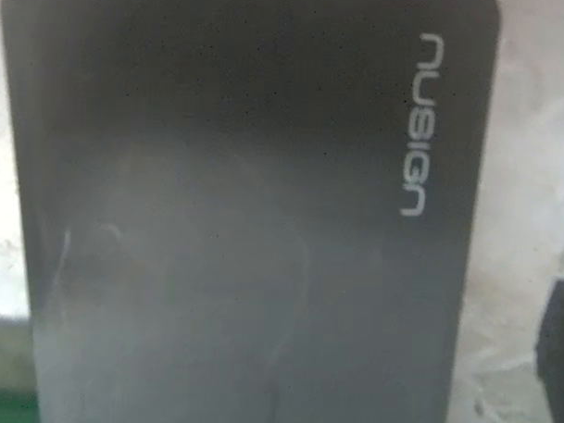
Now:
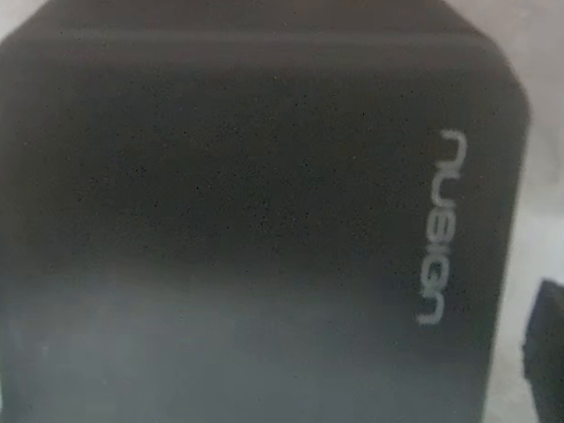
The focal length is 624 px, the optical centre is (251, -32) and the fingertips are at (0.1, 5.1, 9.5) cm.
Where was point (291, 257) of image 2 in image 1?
[286, 151]
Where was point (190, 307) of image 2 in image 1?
[197, 198]
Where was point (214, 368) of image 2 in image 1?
[218, 256]
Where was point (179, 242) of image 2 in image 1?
[187, 136]
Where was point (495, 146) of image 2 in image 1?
[469, 48]
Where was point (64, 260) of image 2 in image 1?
[86, 151]
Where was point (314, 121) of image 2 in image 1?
[307, 25]
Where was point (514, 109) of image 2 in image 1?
[487, 14]
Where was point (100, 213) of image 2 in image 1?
[118, 108]
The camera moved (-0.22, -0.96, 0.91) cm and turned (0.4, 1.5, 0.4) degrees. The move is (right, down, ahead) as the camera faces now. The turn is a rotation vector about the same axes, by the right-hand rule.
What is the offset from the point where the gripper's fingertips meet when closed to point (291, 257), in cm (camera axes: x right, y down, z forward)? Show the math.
Match in image 1: (286, 151)
Lens distortion: small
With the camera's turn undone = (286, 151) rotated by (-0.4, -1.5, -0.4) degrees = (271, 155)
Parallax in y = 155 - 257 = -102 px
Pixels from centre = 155 - (-32) = 187 px
Depth = (focal length × move down - pixels from centre × move ahead) / parallax = (624 × (-0.96) - 187 × 0.91) / (-102) = (-599.04 - 170.17) / (-102) = -769.21 / (-102) = 7.5 cm
Right of the camera ≈ 0.5 cm
Down from the camera ≈ 3.3 cm
Offset = (right, down, depth) - fingertips = (0.5, 3.3, 7.5) - (0.1, 5.1, 9.5) = (0.4, -1.8, -2.0) cm
Between the fingers? no
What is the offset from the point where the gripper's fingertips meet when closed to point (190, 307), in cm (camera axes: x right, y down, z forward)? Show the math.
Match in image 1: (197, 198)
Lens distortion: small
With the camera's turn undone = (197, 198) rotated by (-0.4, -1.5, -0.4) degrees = (182, 204)
Parallax in y = 204 - 307 = -103 px
Pixels from centre = 204 - (-32) = 236 px
Depth = (focal length × move down - pixels from centre × move ahead) / parallax = (624 × (-0.96) - 236 × 0.91) / (-103) = (-599.04 - 214.76) / (-103) = -813.8 / (-103) = 7.9 cm
Right of the camera ≈ -0.8 cm
Down from the camera ≈ 4.0 cm
Offset = (right, down, depth) - fingertips = (-0.8, 4.0, 7.9) - (0.1, 5.1, 9.5) = (-0.9, -1.1, -1.6) cm
Between the fingers? maybe
